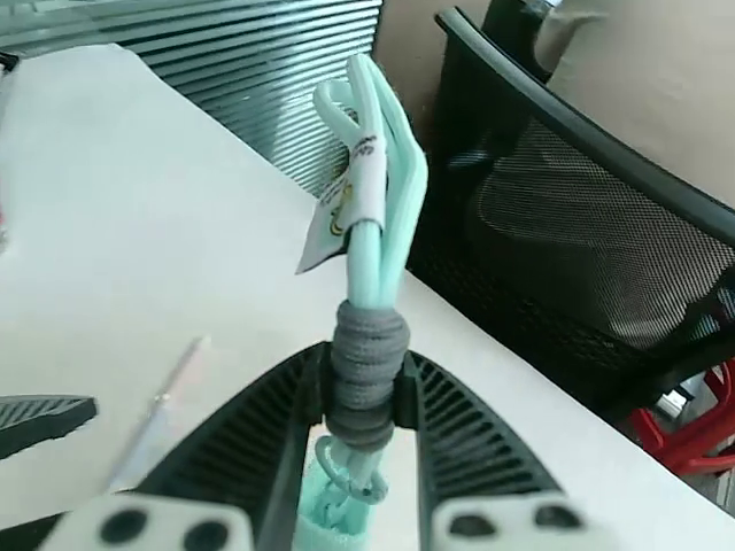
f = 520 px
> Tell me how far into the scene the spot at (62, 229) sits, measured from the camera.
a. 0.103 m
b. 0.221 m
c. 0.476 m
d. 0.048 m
c
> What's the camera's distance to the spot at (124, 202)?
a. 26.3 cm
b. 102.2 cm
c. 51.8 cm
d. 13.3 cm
c
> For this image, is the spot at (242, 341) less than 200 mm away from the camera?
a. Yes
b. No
b
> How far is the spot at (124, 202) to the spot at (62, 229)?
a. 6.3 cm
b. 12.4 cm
a
